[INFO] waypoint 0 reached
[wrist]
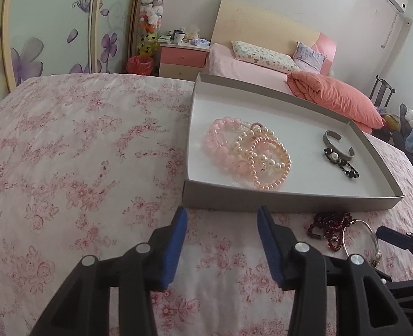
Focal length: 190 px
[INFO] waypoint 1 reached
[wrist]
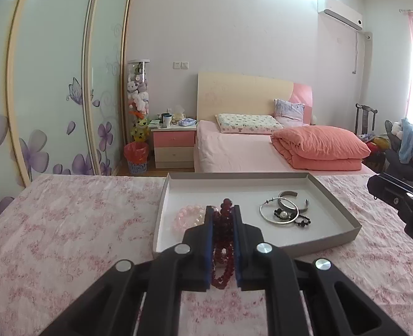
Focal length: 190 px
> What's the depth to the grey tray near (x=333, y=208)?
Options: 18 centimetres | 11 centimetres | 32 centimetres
32 centimetres
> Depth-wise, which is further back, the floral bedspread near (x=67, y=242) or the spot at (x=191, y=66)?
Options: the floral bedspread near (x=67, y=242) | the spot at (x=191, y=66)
the spot at (x=191, y=66)
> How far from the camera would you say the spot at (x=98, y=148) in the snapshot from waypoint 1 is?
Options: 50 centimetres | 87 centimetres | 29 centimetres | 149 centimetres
149 centimetres
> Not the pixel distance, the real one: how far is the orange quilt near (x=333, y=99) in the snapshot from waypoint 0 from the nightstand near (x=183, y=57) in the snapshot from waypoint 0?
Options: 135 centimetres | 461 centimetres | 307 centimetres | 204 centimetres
135 centimetres
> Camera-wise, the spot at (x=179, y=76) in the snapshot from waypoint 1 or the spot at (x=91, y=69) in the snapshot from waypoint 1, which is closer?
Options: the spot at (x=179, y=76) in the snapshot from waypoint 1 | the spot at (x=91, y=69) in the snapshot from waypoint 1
the spot at (x=91, y=69) in the snapshot from waypoint 1
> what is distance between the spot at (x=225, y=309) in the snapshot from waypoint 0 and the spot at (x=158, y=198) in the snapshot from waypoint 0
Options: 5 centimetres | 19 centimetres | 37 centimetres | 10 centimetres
10 centimetres
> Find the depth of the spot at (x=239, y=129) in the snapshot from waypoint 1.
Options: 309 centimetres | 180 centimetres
180 centimetres
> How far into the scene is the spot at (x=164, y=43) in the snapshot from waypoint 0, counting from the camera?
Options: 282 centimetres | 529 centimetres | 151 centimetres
151 centimetres
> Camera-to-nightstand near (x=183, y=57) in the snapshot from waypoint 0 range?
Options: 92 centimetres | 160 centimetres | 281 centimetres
160 centimetres
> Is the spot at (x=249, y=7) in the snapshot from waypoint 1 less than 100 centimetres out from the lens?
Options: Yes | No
No
